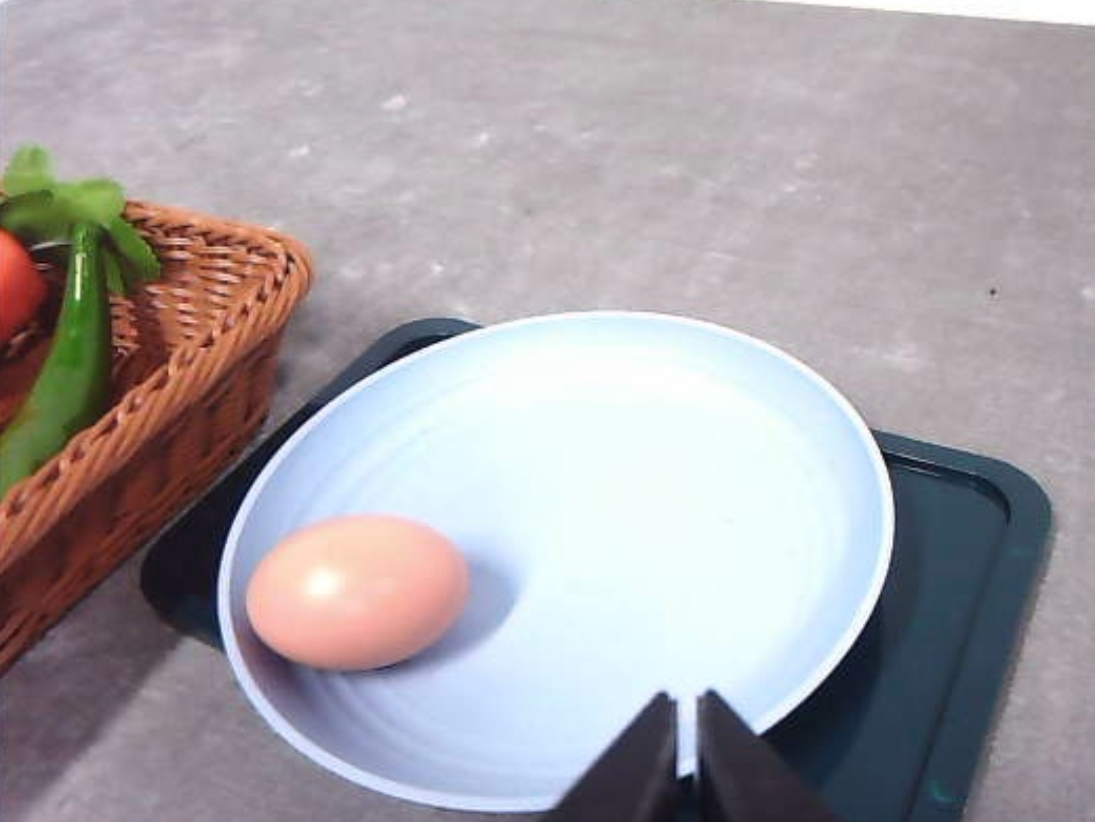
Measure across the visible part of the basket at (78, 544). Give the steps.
Physical size ≈ 14.6 cm
Edges: (68, 607), (234, 224)
Size in the image = √((234 - 68)² + (607 - 224)²) = 417 px
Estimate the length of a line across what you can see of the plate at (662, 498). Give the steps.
Physical size ≈ 19.2 cm
Edges: (234, 669), (872, 439)
Size in the image = √((872 - 234)² + (669 - 439)²) = 678 px
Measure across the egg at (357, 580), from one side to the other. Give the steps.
Physical size ≈ 4.3 cm
Edges: (357, 515), (357, 669)
Size in the image = 669 - 515 = 154 px
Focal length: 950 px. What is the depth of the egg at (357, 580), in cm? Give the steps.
Distance = focal length × physical size / size in the image = 950 × 4.3 / 154 = 26.5 cm
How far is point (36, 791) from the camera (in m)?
0.268
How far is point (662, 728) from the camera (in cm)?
11.0
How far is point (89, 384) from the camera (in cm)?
33.9
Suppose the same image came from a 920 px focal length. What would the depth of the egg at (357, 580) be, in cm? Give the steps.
Distance = focal length × physical size / size in the image = 920 × 4.3 / 154 = 25.7 cm
